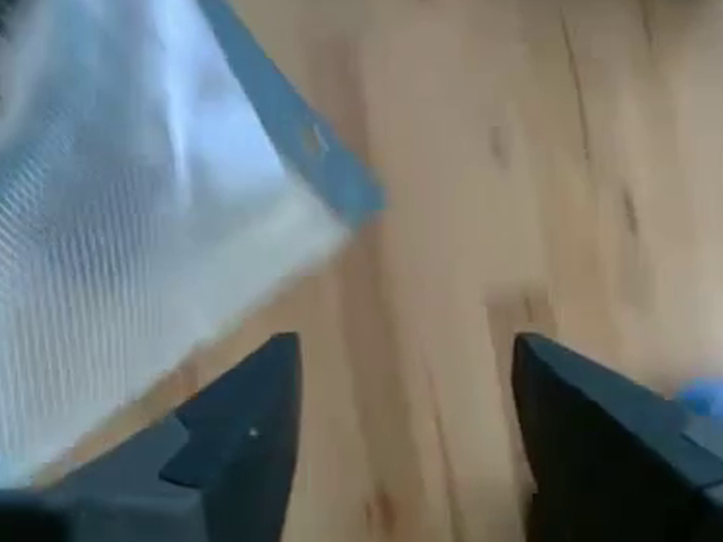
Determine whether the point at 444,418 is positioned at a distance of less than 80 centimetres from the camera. yes
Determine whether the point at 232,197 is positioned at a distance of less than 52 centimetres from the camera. yes
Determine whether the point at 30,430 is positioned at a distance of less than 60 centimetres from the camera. yes
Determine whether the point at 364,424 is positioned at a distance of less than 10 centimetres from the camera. no
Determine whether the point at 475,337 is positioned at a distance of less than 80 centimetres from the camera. yes
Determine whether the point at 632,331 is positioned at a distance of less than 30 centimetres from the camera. no
